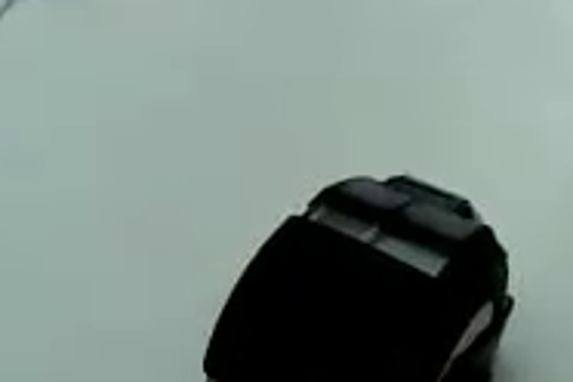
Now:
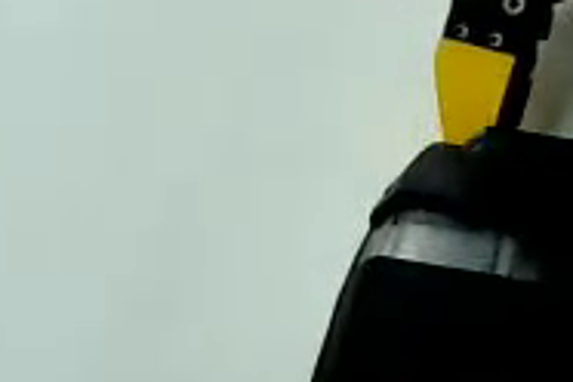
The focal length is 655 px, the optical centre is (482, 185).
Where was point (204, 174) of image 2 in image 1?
[258, 193]
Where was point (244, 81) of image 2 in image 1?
[312, 135]
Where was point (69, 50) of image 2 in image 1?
[183, 69]
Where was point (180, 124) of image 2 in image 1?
[252, 152]
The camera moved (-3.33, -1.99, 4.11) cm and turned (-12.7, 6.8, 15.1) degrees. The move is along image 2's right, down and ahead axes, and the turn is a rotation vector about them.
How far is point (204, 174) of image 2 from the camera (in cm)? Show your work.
In image 1: (258, 193)
Lens distortion: too large to triangulate
Estimated depth ≈ 20.0 cm
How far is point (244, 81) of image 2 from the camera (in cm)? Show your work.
In image 1: (312, 135)
Lens distortion: too large to triangulate
Estimated depth ≈ 22.0 cm
